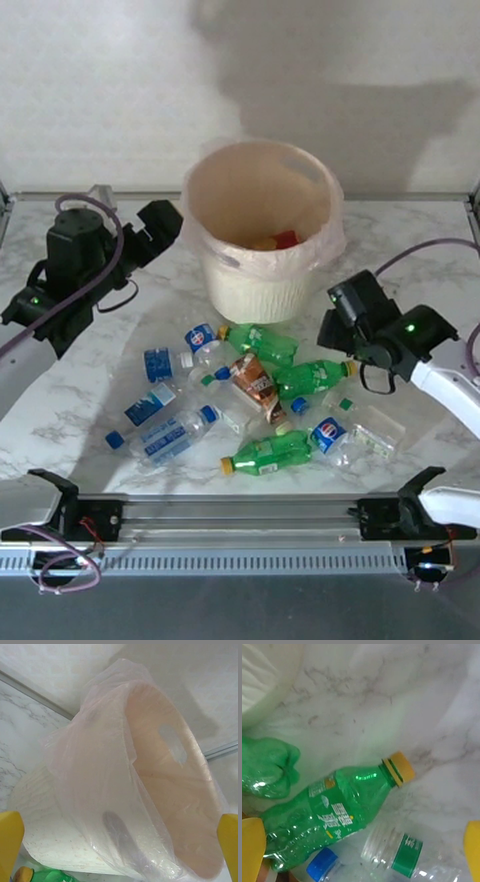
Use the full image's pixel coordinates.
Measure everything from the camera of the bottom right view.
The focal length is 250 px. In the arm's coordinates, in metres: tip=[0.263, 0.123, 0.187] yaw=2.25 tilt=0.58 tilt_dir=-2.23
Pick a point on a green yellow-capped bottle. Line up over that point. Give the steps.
Green yellow-capped bottle: pixel (332, 814)
Spot straight below the gripper: (388, 796)
Error right in the picture ≈ -0.047 m
Error up in the picture ≈ -0.014 m
Picture right, in the arm's axes = (cos(yaw), sin(yaw)) = (cos(2.25), sin(2.25)) = (-0.628, 0.778)
Picture up, in the arm's axes = (-sin(yaw), cos(yaw)) = (-0.778, -0.628)
Move = error right * picture right + error up * picture up = -0.047 * (-0.628, 0.778) + (-0.014) * (-0.778, -0.628) = (0.040, -0.028) m
Goal = tip + move = (0.263, 0.123) + (0.040, -0.028) = (0.303, 0.095) m
Length of the move = sqrt(0.040^2 + (-0.028)^2) = 0.049 m
Lined up to begin with (within 0.02 m)? 0.049 >= 0.02, so no
